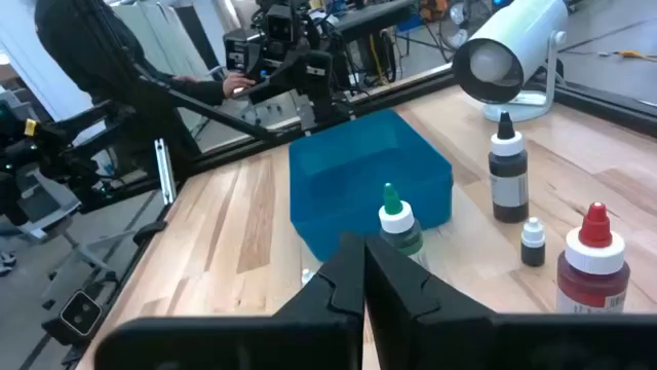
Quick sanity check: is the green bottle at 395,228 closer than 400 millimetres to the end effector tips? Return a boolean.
true
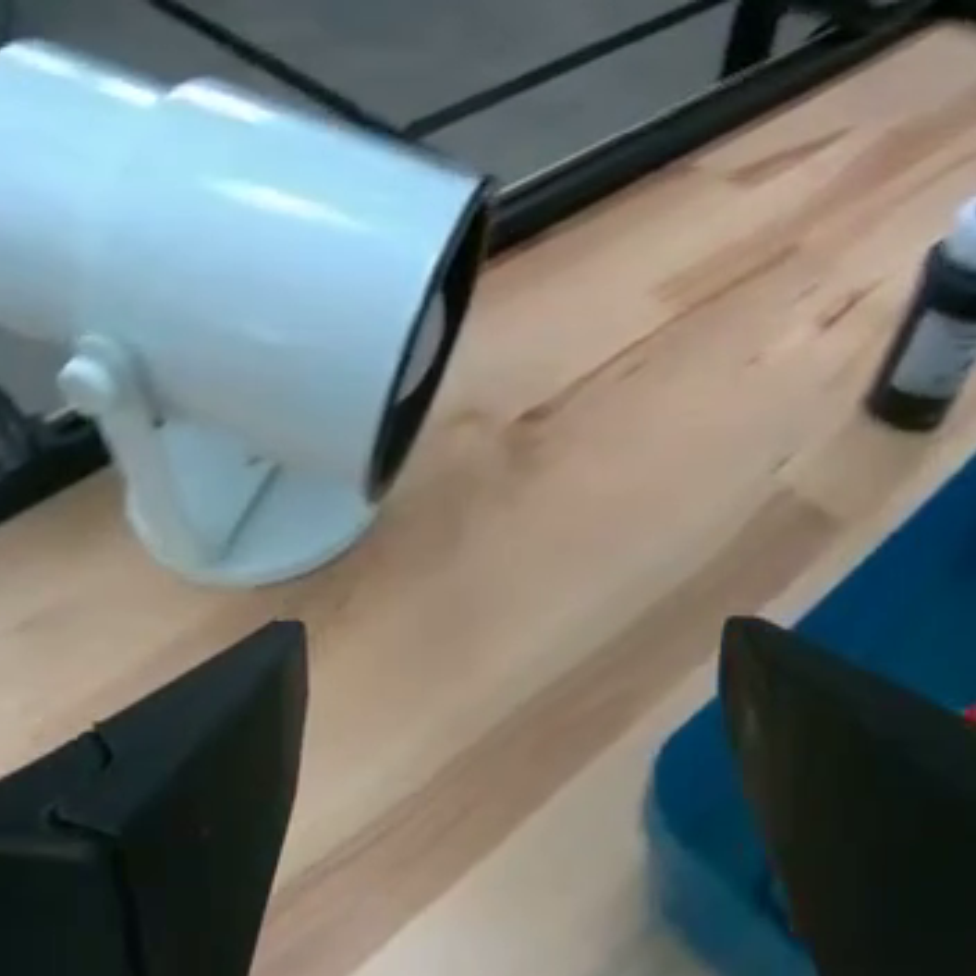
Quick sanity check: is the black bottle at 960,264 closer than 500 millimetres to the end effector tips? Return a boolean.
true
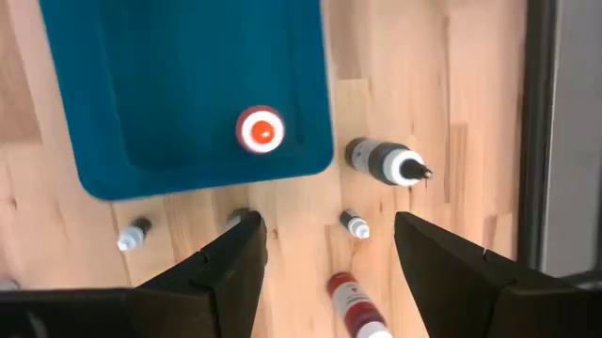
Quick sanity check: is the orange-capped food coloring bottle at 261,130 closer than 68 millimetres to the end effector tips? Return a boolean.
false
